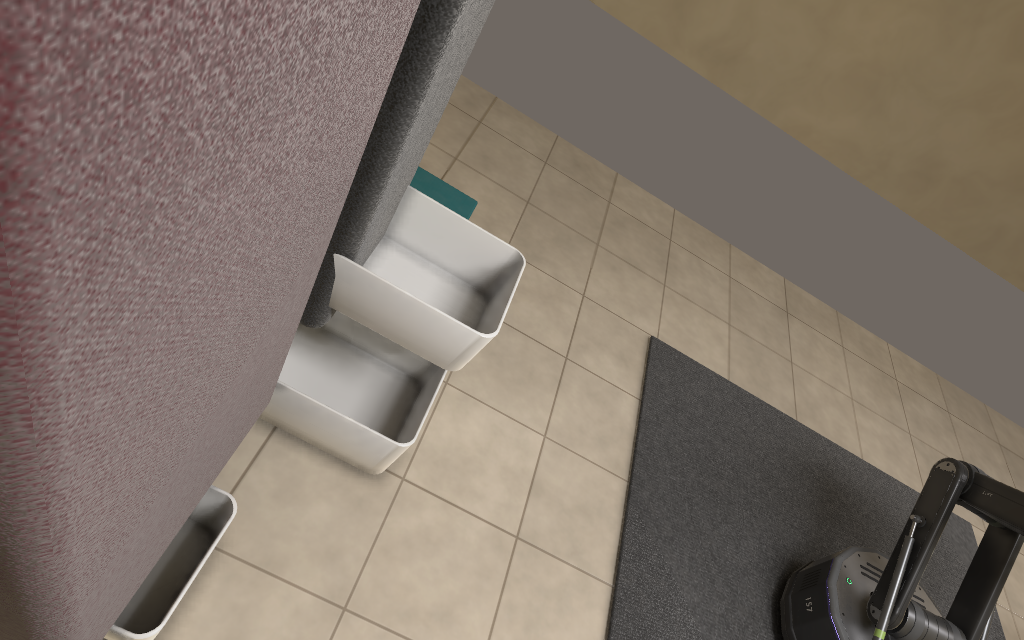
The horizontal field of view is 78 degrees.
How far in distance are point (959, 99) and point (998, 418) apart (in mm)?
2255

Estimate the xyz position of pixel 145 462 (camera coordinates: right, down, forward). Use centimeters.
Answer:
(-41.1, 16.0, 71.0)

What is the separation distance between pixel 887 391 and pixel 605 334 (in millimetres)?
1734

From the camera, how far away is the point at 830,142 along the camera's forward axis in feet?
15.728

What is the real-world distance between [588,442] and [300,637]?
41.30 inches

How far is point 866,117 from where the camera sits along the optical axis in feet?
15.133

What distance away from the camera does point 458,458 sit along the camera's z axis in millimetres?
1834

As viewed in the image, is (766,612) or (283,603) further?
(766,612)

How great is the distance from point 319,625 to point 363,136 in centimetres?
111.0

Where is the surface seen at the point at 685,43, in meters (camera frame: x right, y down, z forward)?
(1.260, -2.008, 4.594)

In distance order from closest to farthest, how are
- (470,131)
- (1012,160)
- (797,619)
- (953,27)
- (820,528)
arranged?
1. (797,619)
2. (820,528)
3. (470,131)
4. (953,27)
5. (1012,160)

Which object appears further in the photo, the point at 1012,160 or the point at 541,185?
the point at 1012,160

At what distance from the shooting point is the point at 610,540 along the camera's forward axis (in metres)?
1.907

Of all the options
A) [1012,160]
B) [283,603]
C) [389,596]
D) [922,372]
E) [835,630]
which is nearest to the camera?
[283,603]

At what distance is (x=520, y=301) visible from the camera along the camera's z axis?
7.707ft

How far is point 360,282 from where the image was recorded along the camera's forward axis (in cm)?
133.2

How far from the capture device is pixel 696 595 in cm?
190.7

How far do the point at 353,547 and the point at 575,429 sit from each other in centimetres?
83.8

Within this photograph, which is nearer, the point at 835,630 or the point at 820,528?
the point at 835,630

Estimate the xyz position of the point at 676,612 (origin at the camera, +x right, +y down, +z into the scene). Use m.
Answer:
(0.478, 0.850, 1.839)

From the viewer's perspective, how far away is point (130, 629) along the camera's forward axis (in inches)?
49.30

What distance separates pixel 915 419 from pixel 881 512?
33.38 inches

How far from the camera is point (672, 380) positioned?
2449mm
